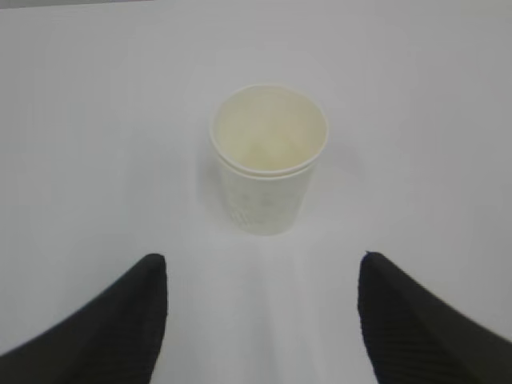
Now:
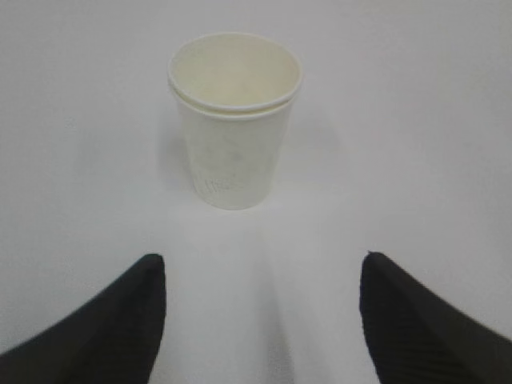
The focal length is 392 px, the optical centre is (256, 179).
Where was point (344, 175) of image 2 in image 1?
[364, 202]
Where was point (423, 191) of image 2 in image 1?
[437, 220]
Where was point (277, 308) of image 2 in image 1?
[298, 330]
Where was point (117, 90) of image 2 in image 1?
[159, 110]
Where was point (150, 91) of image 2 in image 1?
[188, 111]
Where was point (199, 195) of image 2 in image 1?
[233, 220]
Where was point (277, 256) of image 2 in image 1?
[300, 281]
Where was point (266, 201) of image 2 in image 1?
[292, 227]
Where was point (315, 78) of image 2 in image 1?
[343, 95]
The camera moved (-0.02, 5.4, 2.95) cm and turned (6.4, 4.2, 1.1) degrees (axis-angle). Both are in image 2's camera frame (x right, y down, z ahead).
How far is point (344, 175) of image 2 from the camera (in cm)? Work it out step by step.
In image 1: (364, 202)
Lens distortion: small
Corrected for the turn = (364, 202) rotated by (-6.4, -4.2, -1.1) degrees = (336, 244)
Parallax in y = 244 − 175 = 69 px
Pixels from centre = 244 − 179 = 65 px
Depth = (focal length × move down − pixels from centre × move ahead) ÷ parallax = (392 × 5.4 − 65 × 2.95) ÷ 69 = (2116.8 − 191.75) ÷ 69 = 1925.05 ÷ 69 = 27.9 cm
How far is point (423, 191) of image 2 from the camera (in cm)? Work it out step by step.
In image 1: (437, 220)
Lens distortion: small
Corrected for the turn = (437, 220) rotated by (-6.4, -4.2, -1.1) degrees = (407, 260)
Parallax in y = 260 − 191 = 69 px
Pixels from centre = 260 − 179 = 81 px
Depth = (focal length × move down − pixels from centre × move ahead) ÷ parallax = (392 × 5.4 − 81 × 2.95) ÷ 69 = (2116.8 − 238.95) ÷ 69 = 1877.85 ÷ 69 = 27.2 cm
